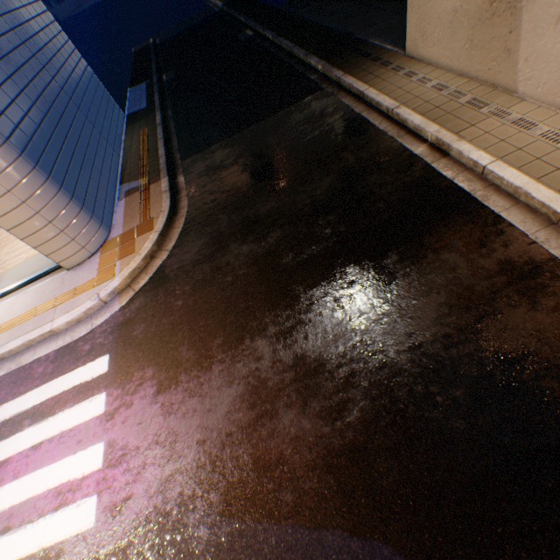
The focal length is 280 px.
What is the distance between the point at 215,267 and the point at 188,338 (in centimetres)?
150

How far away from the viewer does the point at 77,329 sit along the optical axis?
5840 millimetres

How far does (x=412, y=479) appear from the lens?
2.90 m

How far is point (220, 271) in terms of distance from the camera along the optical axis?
5.49 metres

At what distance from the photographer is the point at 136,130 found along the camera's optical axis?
11000 mm

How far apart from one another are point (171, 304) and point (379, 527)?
4.51 m

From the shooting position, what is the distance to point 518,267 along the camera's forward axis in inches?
148

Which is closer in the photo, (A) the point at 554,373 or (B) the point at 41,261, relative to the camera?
(A) the point at 554,373

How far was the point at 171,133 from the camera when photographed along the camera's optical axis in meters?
10.3

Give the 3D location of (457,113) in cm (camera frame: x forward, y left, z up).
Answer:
(557, -352, 332)

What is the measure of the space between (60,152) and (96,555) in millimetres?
7754

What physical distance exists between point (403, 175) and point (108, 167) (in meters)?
8.46

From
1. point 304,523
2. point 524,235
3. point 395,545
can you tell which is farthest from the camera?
point 524,235

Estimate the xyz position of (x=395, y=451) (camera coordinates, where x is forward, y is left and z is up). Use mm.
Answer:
(3078, -1275, -1881)

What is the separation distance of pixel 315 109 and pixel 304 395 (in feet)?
25.0

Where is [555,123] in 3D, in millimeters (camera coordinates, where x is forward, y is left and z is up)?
(4648, -4569, 2593)

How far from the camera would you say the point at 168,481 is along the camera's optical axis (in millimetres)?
3639

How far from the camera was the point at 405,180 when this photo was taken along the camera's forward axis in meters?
5.29

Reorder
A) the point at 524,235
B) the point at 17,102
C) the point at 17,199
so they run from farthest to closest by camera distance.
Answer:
the point at 17,102 > the point at 17,199 > the point at 524,235

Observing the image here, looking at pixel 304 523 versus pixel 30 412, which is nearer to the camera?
pixel 304 523

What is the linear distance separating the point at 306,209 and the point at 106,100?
10836 mm

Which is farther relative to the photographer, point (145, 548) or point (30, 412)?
point (30, 412)

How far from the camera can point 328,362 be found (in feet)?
12.6
